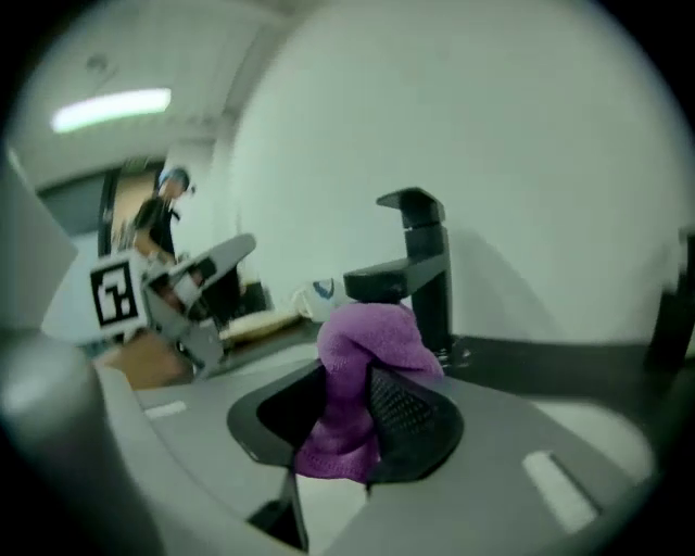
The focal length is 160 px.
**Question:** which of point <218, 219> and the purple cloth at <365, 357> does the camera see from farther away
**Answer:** point <218, 219>

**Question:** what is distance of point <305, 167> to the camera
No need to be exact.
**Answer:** Its depth is about 40 cm.

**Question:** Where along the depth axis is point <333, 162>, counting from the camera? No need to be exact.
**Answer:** 33 cm, roughly.

